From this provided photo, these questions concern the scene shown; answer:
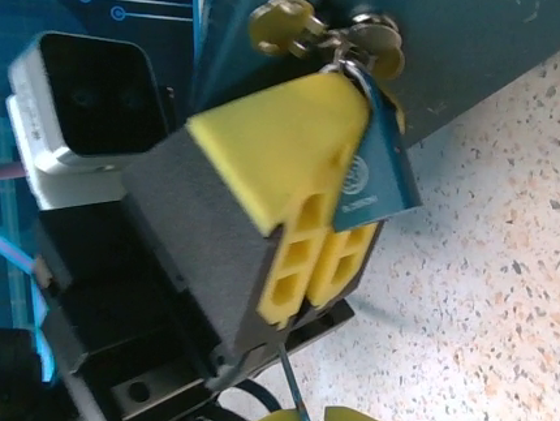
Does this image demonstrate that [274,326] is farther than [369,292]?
No

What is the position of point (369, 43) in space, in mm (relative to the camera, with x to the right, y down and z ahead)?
(20, -38, 118)

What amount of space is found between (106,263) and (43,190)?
0.047 metres

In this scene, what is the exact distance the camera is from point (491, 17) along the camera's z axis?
11.2 cm

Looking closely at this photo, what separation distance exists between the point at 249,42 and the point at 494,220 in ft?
0.363

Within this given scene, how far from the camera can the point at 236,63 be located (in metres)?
0.133

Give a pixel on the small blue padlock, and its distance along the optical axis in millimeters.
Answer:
(375,171), 117 millimeters

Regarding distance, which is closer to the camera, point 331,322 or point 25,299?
point 331,322

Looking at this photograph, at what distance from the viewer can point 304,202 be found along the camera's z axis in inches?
4.84

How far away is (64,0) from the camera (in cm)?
67.0

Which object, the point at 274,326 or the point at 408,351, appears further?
the point at 408,351

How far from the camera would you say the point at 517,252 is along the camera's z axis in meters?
0.169

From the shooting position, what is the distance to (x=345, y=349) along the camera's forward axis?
0.964 ft

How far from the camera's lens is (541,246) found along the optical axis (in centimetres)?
16.0

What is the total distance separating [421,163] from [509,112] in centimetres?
5.3

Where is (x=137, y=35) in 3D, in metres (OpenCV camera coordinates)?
(-0.188, -0.230, 0.701)

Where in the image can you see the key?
(296, 396)

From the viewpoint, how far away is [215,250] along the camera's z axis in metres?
0.122

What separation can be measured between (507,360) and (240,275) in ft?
0.370
